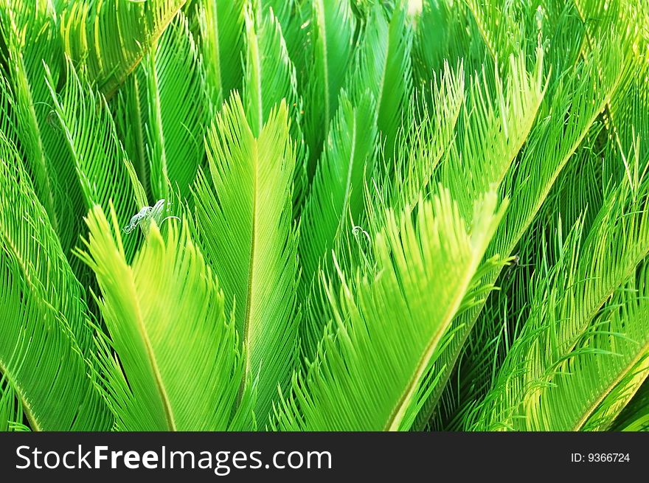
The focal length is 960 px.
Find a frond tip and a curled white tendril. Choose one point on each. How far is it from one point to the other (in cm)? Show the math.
Frond tip: pixel (372, 309), depth ≈ 122.7 cm
Curled white tendril: pixel (148, 217), depth ≈ 143.7 cm
Offset across the image ≈ 34.9 cm
Depth offset = 143.7 - 122.7 = 21.0 cm
Straight-line distance = √(offset across the image² + depth offset²) = √(34.9² + 21.0²) = 40.7 cm
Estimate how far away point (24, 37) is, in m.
1.64
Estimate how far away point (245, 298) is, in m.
1.46
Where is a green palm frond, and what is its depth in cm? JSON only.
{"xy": [540, 172], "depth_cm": 150.6}
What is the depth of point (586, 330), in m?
1.47
